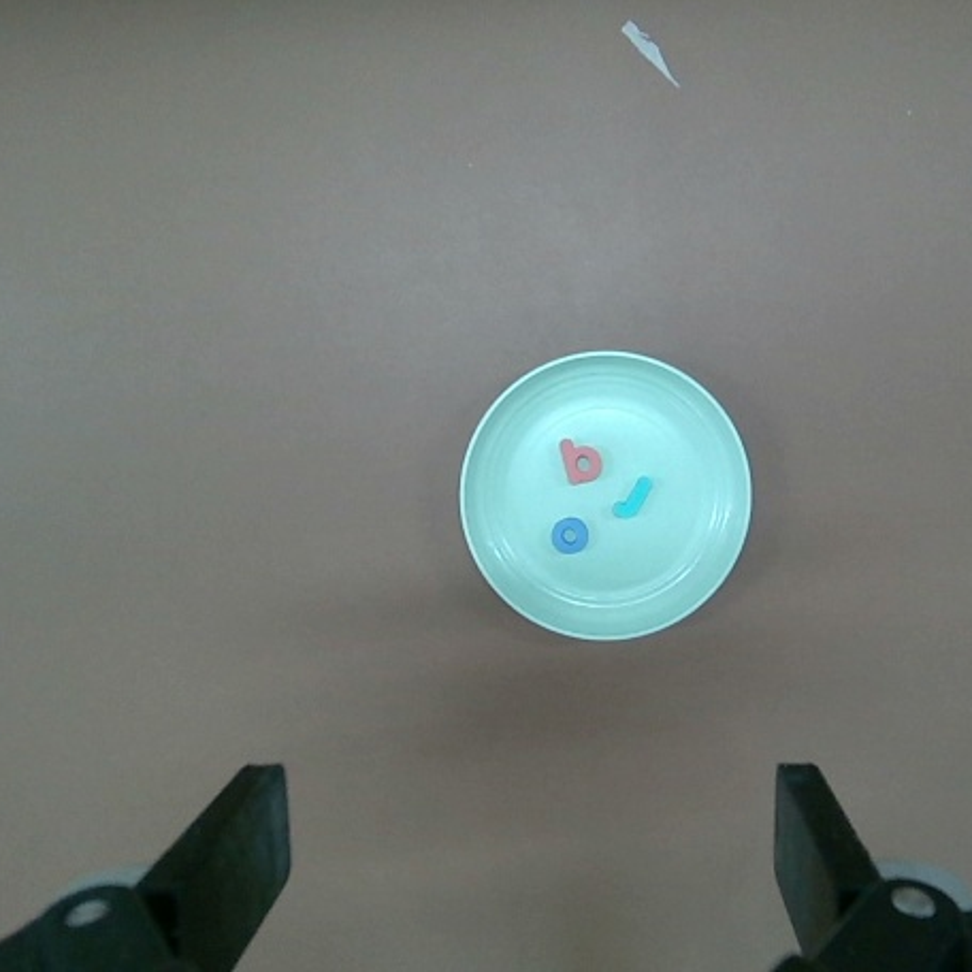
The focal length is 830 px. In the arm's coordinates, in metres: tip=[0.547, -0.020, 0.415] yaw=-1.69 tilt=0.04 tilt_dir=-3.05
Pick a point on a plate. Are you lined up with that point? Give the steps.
Plate: pixel (606, 472)
Where the gripper would land: (566, 480)
Gap right in the image ≈ 0.029 m
Gap up in the image ≈ 0.005 m
Image right, in the arm's axes = (cos(yaw), sin(yaw)) = (cos(-1.69), sin(-1.69)) = (-0.119, -0.993)
Image up, in the arm's axes = (-sin(yaw), cos(yaw)) = (0.993, -0.119)
Move = gap right × image right + gap up × image up = 0.029 × (-0.119, -0.993) + 0.005 × (0.993, -0.119) = (0.002, -0.029) m
Target = tip + move = (0.547, -0.020) + (0.002, -0.029) = (0.549, -0.049) m
Distance to move = √(0.002² + (-0.029)²) = 0.029 m
Lined up (within 0.02 m)? 0.029 ≥ 0.02, so no
